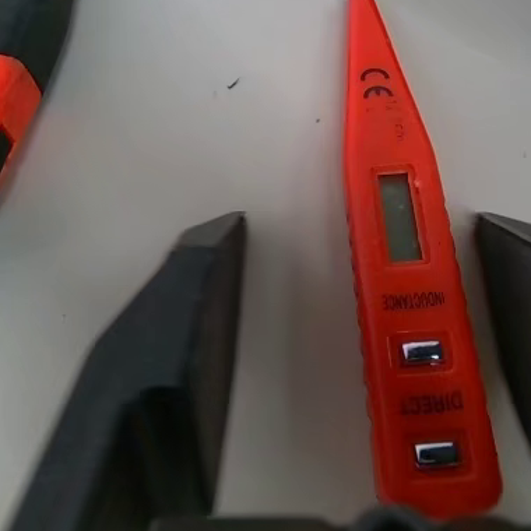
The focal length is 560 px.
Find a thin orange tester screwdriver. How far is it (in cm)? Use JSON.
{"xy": [432, 432], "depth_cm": 7.5}
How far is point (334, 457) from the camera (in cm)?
8.6
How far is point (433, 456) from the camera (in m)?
0.074
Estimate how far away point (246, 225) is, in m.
0.100
